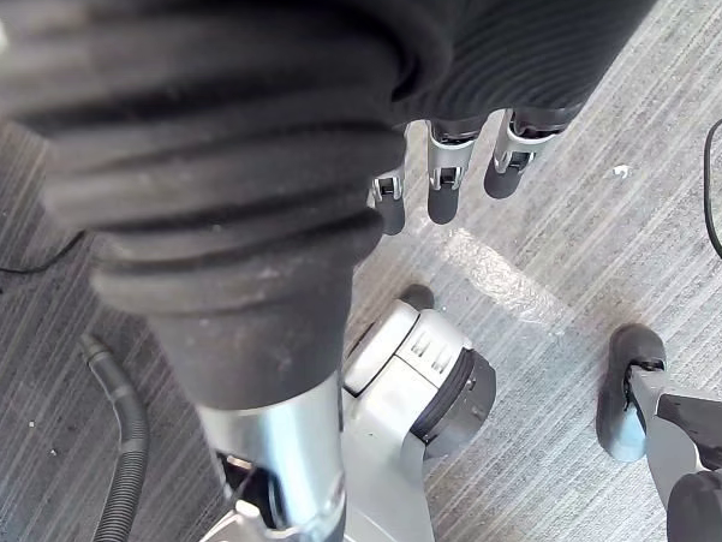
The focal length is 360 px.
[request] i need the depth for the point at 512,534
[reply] That's 23.3 inches.
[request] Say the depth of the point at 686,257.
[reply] Its depth is about 21.1 inches.
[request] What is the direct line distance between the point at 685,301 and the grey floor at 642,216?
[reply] Around 5.4 inches, point to point.
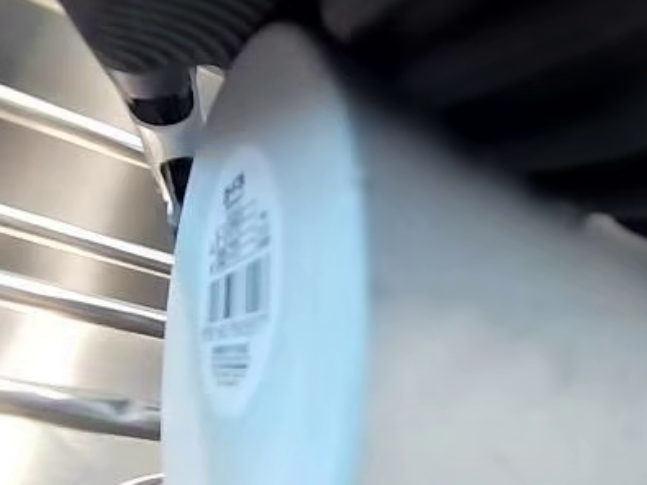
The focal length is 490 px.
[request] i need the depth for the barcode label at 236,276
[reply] That's 3.2 inches.
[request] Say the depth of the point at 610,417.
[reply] Its depth is about 2.5 inches.
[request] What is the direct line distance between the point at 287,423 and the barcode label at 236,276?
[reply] Around 1.1 inches, point to point.
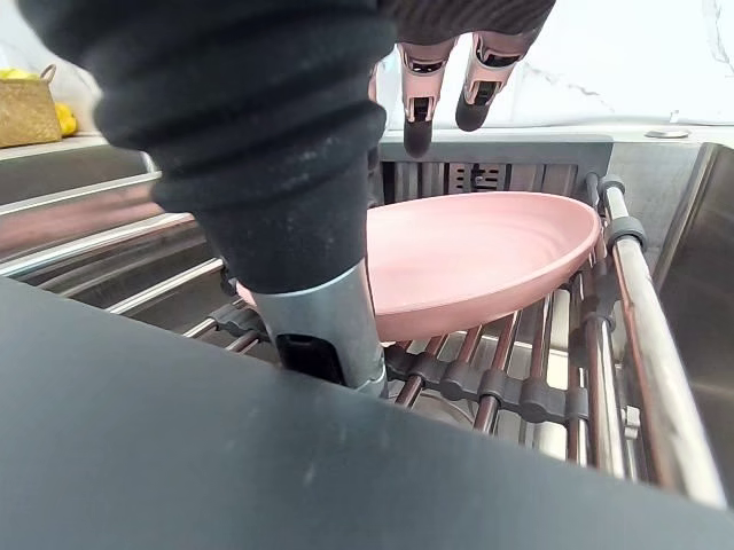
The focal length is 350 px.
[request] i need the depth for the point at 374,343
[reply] That's 3.2 inches.
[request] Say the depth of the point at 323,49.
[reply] Its depth is about 1.8 inches.
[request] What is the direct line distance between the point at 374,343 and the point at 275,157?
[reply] Around 1.9 inches, point to point.
